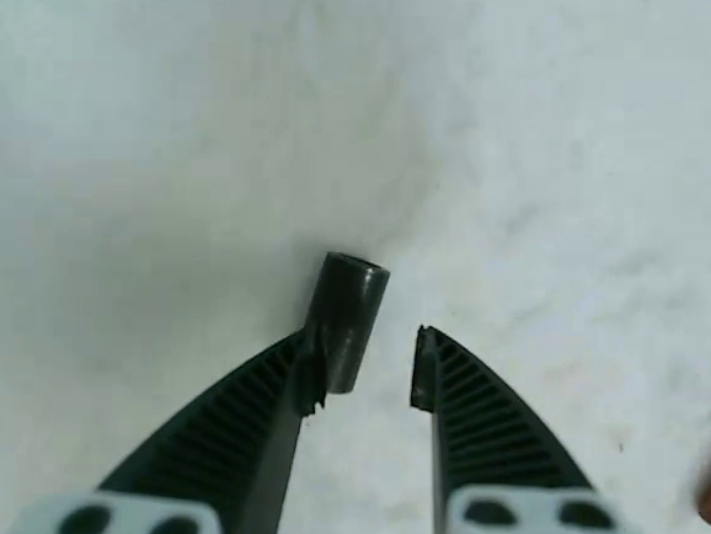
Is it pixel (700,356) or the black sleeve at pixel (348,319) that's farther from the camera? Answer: pixel (700,356)
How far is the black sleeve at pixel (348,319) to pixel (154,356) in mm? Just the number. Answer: 57
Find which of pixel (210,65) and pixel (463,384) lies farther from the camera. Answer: pixel (210,65)
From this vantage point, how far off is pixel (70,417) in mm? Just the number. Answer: 158
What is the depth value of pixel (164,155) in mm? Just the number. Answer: 150
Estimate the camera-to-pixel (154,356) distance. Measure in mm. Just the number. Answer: 157
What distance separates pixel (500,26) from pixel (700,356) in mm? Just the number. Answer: 115
